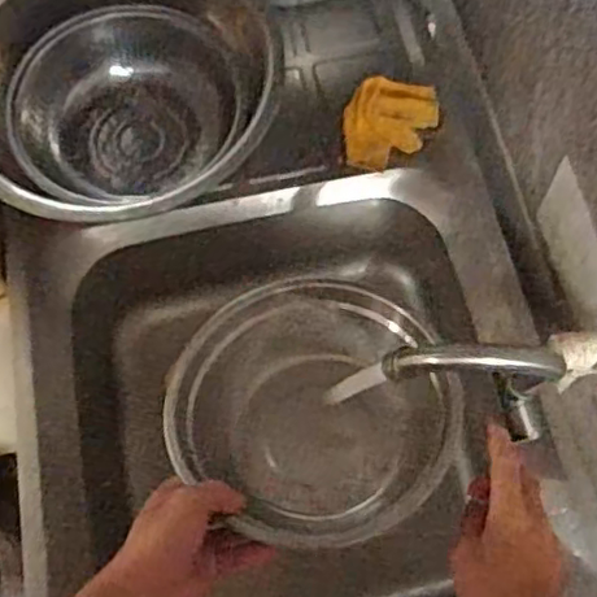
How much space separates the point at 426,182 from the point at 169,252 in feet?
1.03

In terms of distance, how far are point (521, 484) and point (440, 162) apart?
1.257 feet

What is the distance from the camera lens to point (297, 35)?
36.00 inches

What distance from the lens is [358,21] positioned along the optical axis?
0.92 m

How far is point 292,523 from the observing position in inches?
25.01

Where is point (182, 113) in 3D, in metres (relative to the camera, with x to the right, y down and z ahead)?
(-0.129, -0.205, 0.854)

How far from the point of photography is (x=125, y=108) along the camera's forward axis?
894 mm

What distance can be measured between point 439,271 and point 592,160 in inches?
9.88

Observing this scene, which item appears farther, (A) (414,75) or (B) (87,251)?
(A) (414,75)

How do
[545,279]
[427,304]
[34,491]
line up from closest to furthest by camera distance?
1. [34,491]
2. [545,279]
3. [427,304]

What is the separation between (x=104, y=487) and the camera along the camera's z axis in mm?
845

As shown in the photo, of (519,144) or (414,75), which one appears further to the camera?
(414,75)

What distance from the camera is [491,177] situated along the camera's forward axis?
0.92 metres

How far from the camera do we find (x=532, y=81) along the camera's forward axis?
0.74 meters

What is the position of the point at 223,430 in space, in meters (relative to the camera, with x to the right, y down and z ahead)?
(-0.066, 0.117, 0.688)

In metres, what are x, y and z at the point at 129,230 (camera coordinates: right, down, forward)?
(-0.184, -0.074, 0.840)

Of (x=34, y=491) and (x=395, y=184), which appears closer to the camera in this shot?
(x=34, y=491)

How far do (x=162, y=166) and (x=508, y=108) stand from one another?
0.38 metres

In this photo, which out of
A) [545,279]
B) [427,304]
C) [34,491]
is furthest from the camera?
[427,304]

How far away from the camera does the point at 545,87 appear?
0.71 m

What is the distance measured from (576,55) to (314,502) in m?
0.43

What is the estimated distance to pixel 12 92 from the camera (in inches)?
31.64

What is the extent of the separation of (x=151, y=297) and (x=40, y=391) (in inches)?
8.61
